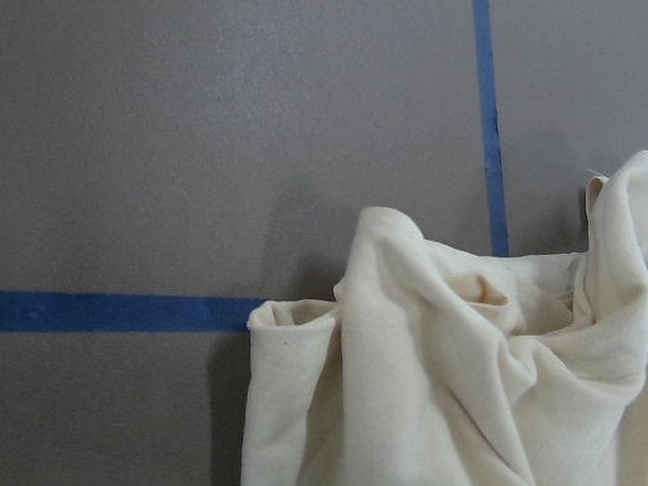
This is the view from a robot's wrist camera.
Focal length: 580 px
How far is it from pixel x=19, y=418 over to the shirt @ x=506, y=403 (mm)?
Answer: 131 millimeters
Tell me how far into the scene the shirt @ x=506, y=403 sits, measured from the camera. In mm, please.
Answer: It's 171 millimeters away.
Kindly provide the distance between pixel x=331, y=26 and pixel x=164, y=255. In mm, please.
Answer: That's roughly 103 millimeters.
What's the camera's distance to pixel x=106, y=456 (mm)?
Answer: Roughly 149 millimeters.
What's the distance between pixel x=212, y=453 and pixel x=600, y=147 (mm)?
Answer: ~230 millimeters
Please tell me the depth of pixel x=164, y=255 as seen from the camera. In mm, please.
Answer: I'd estimate 164 millimeters.
